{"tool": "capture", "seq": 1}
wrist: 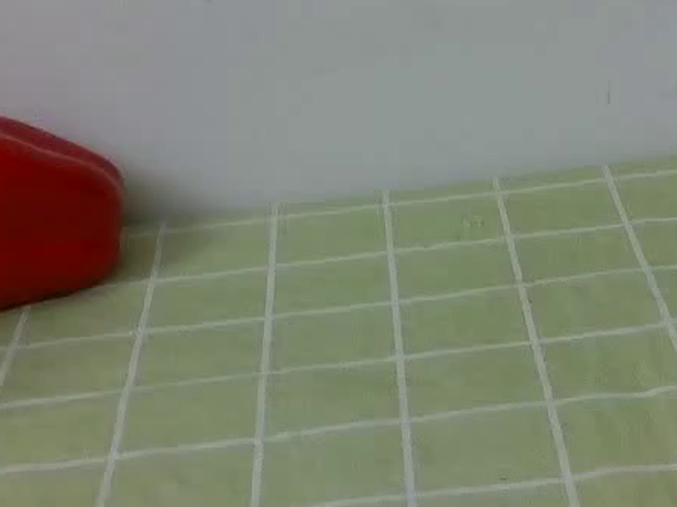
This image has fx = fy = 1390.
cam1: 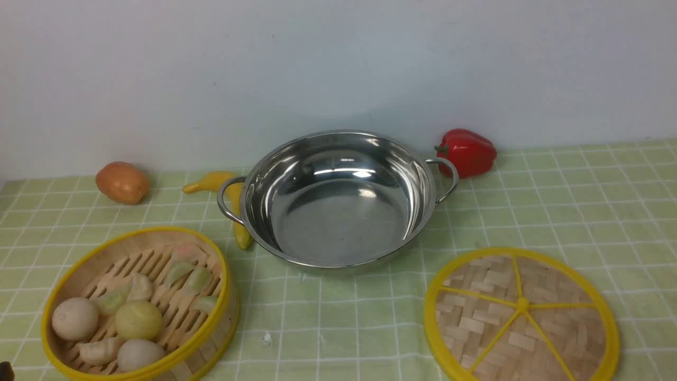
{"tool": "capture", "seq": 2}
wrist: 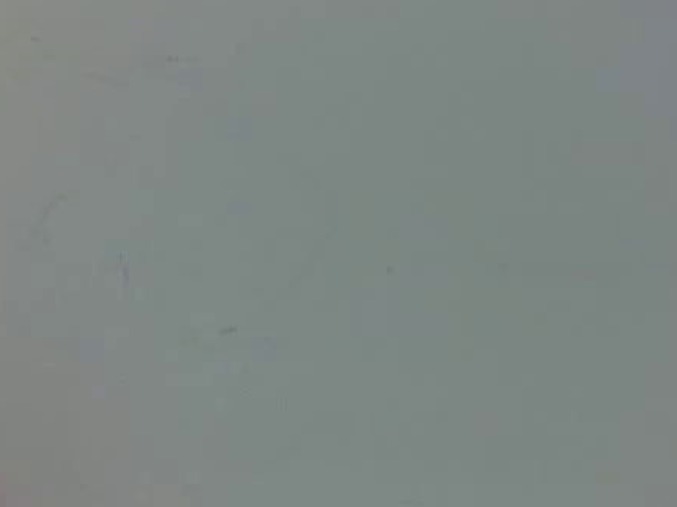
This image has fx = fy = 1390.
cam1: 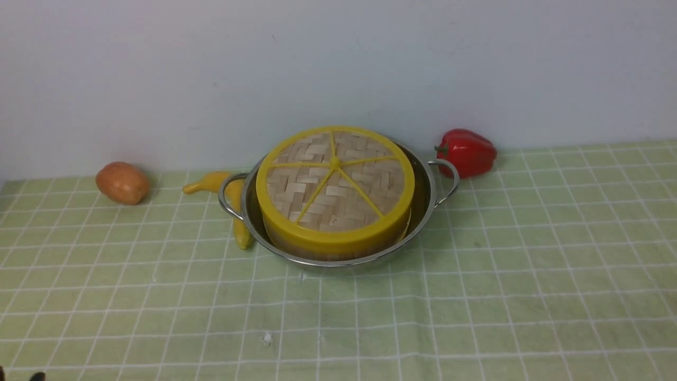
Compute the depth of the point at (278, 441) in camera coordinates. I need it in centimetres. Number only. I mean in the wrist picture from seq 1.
43.0
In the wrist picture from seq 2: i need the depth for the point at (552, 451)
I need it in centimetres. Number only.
56.0
